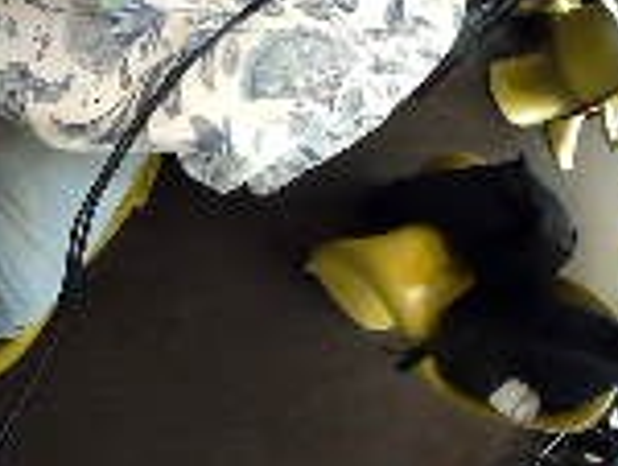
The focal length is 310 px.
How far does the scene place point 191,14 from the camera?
0.203 meters

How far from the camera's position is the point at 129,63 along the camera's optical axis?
0.611 ft

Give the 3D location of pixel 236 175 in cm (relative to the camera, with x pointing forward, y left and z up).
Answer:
(25.5, 6.1, 4.8)

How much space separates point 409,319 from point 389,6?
1.980ft

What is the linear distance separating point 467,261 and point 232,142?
2.247ft

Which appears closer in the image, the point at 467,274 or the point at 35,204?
the point at 35,204

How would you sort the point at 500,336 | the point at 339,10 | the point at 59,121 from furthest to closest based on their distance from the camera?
1. the point at 500,336
2. the point at 339,10
3. the point at 59,121

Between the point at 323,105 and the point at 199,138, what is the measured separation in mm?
112

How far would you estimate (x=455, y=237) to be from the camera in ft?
2.465

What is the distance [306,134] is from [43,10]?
0.835ft

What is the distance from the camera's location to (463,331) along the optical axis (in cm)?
64.4

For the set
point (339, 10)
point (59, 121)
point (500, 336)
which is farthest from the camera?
point (500, 336)

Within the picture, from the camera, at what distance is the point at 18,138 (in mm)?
202

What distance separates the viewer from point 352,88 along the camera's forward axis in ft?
0.880

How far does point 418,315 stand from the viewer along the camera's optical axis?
68.1 centimetres

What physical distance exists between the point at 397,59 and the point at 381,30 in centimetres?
3.6

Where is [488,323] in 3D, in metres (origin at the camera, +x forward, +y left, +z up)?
(0.621, -0.380, -0.204)

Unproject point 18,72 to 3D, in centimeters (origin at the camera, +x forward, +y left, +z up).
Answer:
(14.8, 21.7, 11.1)

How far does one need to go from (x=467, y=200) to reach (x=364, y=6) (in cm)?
61.3

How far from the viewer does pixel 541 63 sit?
4.478 ft

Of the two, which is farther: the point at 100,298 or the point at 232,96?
the point at 100,298

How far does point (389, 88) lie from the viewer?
288 mm

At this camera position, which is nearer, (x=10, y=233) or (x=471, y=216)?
(x=10, y=233)
